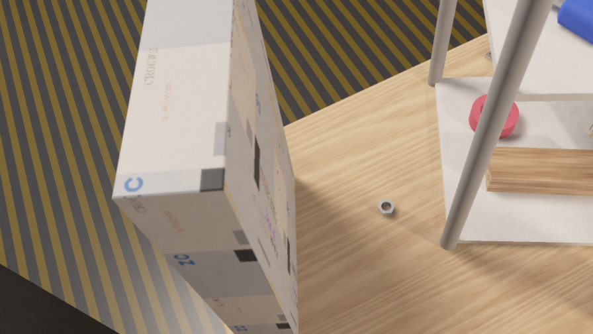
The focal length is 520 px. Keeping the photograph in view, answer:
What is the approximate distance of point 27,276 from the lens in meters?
1.362

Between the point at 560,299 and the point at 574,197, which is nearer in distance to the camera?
the point at 560,299

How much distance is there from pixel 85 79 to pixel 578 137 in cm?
154.6

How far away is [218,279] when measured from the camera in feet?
1.080

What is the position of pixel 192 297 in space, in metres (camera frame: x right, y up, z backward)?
(-0.257, -0.325, -1.282)

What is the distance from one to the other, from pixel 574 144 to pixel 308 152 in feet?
0.962

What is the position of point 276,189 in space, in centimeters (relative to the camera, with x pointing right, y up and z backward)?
(-1.6, -1.8, -41.4)

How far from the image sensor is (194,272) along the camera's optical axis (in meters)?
0.317

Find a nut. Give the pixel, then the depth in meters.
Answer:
(388, 203), 0.554 meters

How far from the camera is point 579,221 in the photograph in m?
0.518

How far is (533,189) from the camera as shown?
531mm

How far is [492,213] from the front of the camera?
0.533 metres

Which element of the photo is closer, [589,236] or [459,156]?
[589,236]

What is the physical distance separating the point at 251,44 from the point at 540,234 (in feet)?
1.171

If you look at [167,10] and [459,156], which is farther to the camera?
[459,156]

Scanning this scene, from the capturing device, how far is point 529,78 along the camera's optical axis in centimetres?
32.7

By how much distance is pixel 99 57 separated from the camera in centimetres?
175.3

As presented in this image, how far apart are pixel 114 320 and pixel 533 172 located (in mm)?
1087

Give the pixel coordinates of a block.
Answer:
(541, 171)
